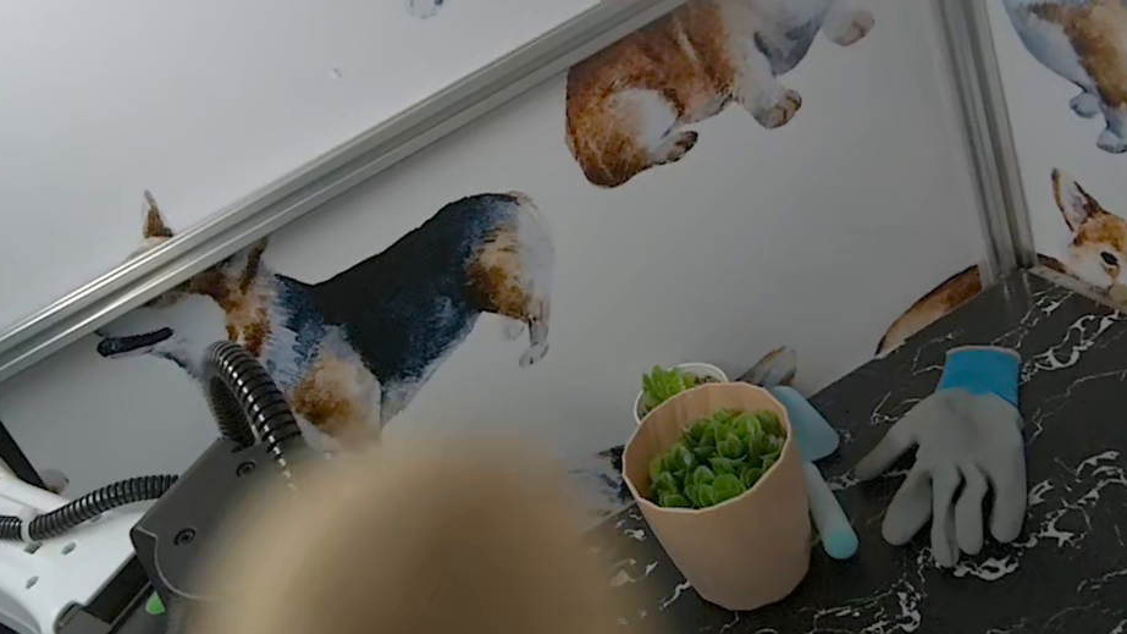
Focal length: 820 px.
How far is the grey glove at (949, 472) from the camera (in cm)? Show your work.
Actual size ≈ 12.7 cm
Edges: (917, 405), (984, 542)
Size in the image = √((984 - 917)² + (542 - 405)²) = 153 px
Distance from the camera = focal length × actual size / size in the image = 820 × 12.7 / 153 = 68.1 cm
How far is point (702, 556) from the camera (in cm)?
62.6
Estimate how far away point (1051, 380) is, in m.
0.712
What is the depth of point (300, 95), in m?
0.669
